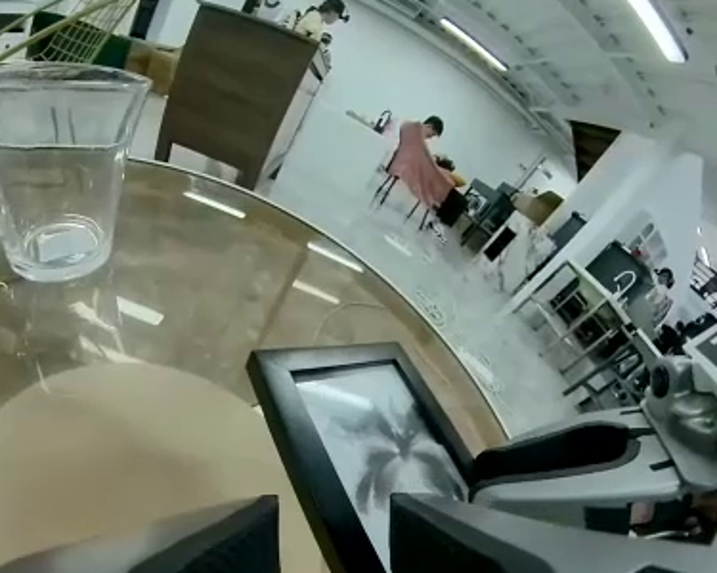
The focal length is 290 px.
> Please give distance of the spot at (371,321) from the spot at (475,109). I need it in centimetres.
577 cm
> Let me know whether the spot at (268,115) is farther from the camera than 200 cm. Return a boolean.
false
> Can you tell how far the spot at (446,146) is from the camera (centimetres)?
510 cm
